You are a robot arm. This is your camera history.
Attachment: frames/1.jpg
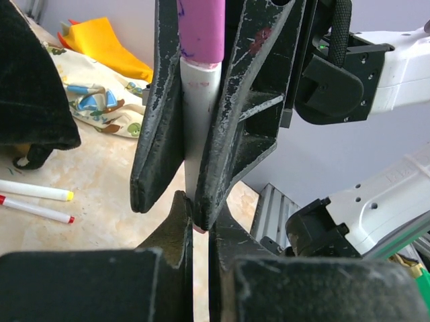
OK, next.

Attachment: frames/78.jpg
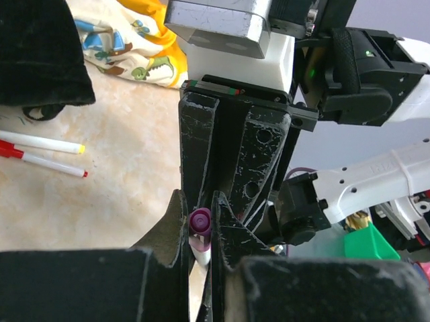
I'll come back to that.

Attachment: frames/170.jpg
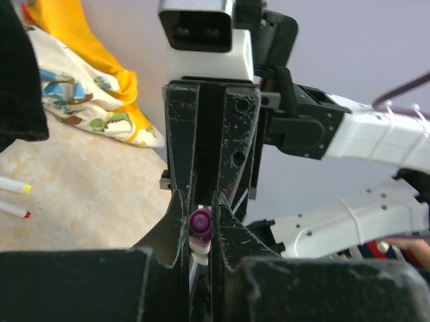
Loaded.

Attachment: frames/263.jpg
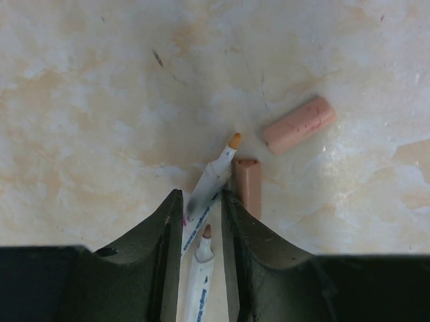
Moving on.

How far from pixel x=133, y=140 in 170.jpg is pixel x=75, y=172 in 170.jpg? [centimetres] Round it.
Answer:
17
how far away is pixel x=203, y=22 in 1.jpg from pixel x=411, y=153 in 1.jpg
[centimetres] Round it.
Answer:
36
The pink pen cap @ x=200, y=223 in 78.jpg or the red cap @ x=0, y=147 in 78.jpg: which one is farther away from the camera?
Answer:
red cap
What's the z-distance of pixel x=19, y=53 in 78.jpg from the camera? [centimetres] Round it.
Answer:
24
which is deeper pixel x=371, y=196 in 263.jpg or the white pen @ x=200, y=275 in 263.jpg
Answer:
white pen @ x=200, y=275 in 263.jpg
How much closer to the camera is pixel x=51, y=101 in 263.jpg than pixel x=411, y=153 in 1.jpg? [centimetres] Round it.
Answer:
19
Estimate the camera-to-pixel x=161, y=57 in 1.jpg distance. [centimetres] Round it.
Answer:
9
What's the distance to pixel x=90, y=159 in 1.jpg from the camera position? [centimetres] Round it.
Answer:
42
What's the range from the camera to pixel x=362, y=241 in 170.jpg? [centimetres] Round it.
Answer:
40
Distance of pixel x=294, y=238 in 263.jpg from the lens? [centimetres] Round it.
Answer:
15
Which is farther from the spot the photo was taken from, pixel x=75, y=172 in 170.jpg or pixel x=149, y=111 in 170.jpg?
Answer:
pixel x=149, y=111 in 170.jpg
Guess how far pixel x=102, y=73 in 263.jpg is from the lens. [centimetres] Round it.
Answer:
15
